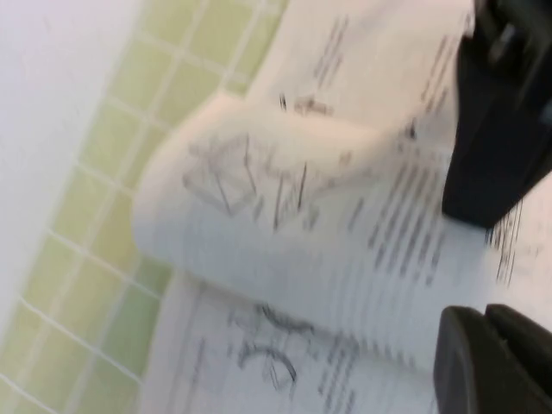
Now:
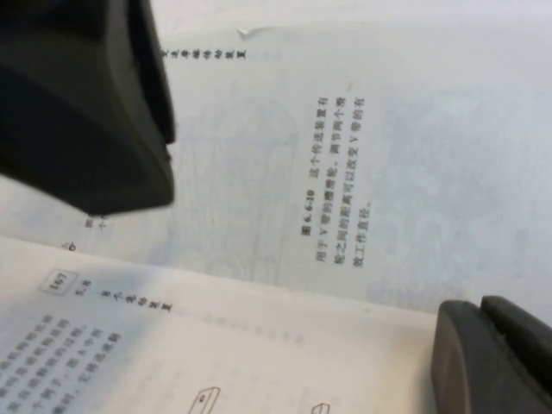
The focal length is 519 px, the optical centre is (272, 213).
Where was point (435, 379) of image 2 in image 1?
on the gripper
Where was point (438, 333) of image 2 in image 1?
on the gripper
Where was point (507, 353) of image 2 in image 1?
on the gripper
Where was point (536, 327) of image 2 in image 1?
on the gripper
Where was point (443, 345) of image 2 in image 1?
on the gripper
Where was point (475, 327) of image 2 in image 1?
on the gripper
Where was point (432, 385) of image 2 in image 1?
on the gripper
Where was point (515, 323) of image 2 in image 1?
on the gripper
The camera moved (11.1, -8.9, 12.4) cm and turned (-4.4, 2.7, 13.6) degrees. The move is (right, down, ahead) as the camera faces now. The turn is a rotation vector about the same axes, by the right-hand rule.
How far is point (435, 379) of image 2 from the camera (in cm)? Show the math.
Same point in image 1: it moves with the camera, so can't triangulate
Estimated depth ≈ 11.4 cm
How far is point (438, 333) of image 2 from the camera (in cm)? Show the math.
Same point in image 1: it moves with the camera, so can't triangulate
Estimated depth ≈ 11.3 cm
